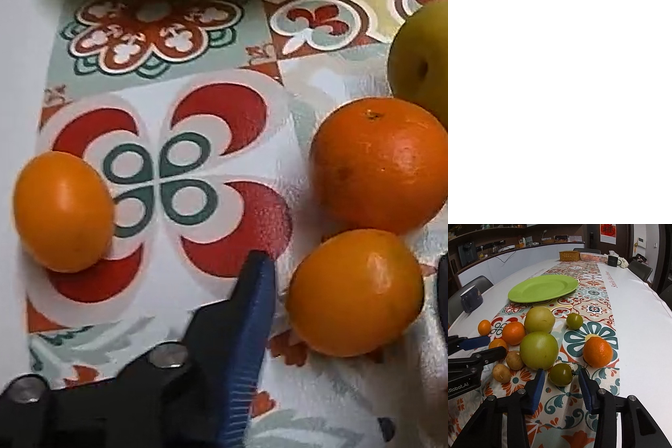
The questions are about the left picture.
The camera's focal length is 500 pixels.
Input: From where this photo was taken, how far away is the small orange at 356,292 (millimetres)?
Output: About 113 mm
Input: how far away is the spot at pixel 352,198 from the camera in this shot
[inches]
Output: About 4.9 in
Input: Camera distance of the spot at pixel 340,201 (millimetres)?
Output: About 126 mm
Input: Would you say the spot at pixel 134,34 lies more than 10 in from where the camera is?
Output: No
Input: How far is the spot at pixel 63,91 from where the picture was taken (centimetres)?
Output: About 19.5 cm
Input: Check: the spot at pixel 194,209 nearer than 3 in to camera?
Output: No
